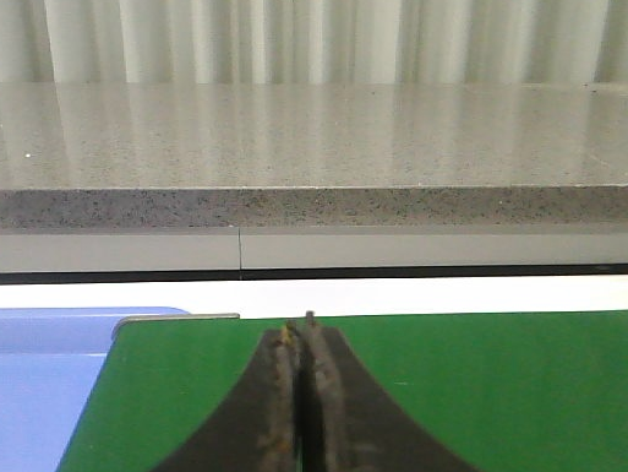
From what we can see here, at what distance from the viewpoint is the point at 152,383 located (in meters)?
0.320

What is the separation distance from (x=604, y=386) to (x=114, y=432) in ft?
0.832

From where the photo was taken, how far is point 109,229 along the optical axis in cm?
53.1

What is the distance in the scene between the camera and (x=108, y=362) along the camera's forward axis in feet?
1.098

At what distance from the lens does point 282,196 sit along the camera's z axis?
52.9cm

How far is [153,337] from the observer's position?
357 mm

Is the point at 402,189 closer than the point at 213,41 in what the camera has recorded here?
Yes

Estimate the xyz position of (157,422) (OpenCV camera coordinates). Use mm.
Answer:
(-76, 91, 294)

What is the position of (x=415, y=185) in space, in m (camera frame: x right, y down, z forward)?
(0.090, -0.045, 0.541)

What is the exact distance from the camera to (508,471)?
272 millimetres

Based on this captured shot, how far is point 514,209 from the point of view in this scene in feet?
1.812

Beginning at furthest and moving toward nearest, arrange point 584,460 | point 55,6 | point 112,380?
point 55,6 → point 112,380 → point 584,460

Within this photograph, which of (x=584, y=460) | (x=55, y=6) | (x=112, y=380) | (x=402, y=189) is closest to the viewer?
(x=584, y=460)

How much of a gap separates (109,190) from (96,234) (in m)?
0.046

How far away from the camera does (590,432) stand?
0.296 metres

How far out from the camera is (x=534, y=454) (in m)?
0.283

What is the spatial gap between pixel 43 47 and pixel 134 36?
0.153m

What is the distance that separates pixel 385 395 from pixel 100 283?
0.500m

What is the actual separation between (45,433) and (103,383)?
0.081 metres

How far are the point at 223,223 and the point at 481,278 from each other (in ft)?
0.818

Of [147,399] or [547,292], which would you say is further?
[547,292]

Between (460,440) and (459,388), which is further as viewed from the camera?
(459,388)

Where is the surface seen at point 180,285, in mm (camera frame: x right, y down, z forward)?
(-122, 45, 548)
